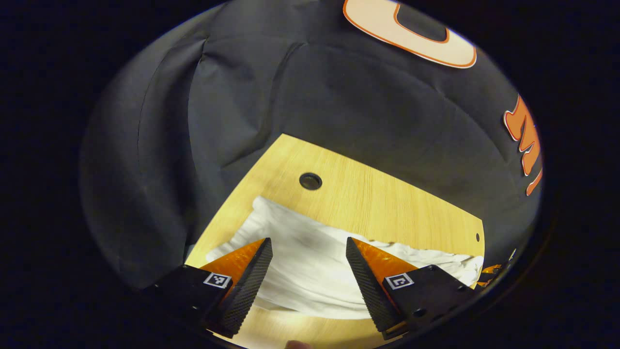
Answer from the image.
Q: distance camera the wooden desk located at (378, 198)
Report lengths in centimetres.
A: 37.5 cm.
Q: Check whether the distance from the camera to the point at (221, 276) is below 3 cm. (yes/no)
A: No.
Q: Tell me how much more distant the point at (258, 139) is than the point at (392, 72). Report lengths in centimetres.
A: 19.0 cm.
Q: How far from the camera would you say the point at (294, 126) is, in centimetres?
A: 42.7 cm.
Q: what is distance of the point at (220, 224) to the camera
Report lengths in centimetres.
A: 24.8 cm.
